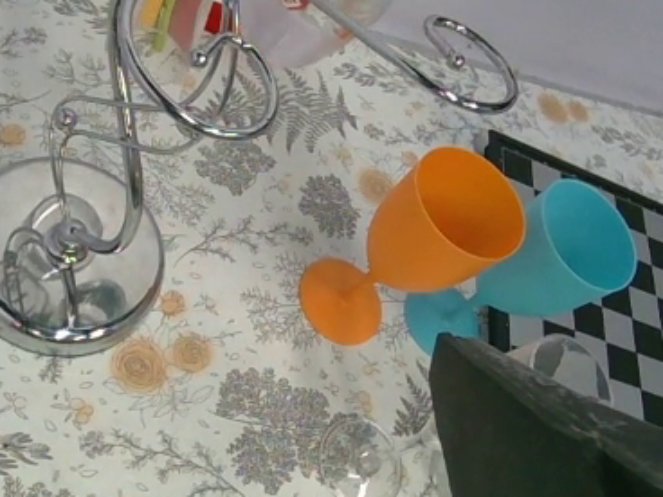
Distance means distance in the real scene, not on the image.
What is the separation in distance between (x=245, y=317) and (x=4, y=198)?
0.20m

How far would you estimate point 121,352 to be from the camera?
0.52 meters

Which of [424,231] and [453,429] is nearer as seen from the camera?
[453,429]

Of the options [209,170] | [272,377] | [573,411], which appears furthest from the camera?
[209,170]

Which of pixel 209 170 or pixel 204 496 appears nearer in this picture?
pixel 204 496

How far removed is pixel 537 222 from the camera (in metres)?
0.54

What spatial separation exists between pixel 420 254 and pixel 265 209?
0.18 m

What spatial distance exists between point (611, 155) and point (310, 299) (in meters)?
0.46

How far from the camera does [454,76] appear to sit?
83.9cm

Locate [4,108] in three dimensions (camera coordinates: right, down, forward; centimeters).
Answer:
(-24.6, -10.5, 55.5)

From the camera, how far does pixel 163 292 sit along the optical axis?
557mm

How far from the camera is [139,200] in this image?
0.42 m

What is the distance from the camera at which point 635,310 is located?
777 millimetres

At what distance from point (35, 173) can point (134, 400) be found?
0.17 meters

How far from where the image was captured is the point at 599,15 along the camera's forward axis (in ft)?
2.78

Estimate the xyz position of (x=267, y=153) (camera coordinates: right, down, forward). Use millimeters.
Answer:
(-57, -81, 665)

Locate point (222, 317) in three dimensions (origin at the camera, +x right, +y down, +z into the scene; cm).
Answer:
(-8.3, 5.2, 57.2)

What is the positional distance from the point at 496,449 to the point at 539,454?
0.63 inches

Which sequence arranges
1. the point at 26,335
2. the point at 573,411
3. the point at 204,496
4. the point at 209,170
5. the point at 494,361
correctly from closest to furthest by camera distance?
1. the point at 573,411
2. the point at 494,361
3. the point at 26,335
4. the point at 204,496
5. the point at 209,170

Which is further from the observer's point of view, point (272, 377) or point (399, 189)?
point (272, 377)

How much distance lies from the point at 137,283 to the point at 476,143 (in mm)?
411

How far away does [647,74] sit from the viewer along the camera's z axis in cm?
95.0

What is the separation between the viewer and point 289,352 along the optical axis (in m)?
0.59
